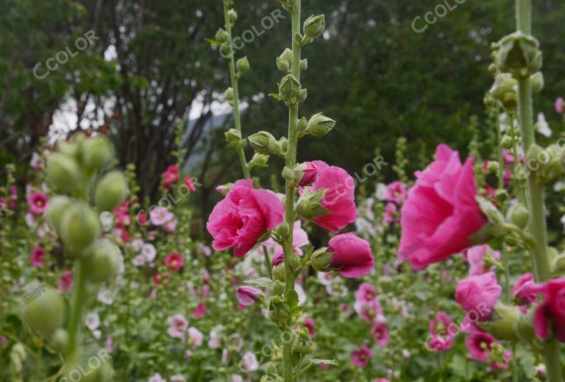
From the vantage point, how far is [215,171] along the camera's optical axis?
47.8 ft

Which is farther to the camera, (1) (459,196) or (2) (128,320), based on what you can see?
(2) (128,320)

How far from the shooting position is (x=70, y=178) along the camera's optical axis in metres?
0.46

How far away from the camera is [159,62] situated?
10789 mm

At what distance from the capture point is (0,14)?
695cm

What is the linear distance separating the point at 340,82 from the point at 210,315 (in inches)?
338

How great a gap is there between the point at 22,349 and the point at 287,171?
2.48ft

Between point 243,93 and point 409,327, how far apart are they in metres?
8.00

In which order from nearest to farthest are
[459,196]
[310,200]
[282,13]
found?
[459,196]
[310,200]
[282,13]

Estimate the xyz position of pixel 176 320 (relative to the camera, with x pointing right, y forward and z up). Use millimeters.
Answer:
(-666, 3256, -811)

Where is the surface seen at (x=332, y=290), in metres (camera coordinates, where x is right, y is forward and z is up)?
(0.35, 3.63, -0.69)

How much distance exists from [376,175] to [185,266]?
6.36 meters

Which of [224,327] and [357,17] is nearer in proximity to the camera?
[224,327]

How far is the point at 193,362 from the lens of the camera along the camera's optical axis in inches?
127

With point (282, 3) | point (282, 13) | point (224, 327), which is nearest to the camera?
point (282, 3)

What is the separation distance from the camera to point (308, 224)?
348cm

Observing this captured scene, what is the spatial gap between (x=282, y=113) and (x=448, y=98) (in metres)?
3.53

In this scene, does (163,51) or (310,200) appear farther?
(163,51)

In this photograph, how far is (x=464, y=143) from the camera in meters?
9.77

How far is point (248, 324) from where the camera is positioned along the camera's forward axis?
10.6 feet

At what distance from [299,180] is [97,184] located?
0.53 m

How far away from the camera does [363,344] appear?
3646 mm

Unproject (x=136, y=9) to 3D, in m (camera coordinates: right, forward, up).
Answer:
(-3.24, 11.55, 4.04)
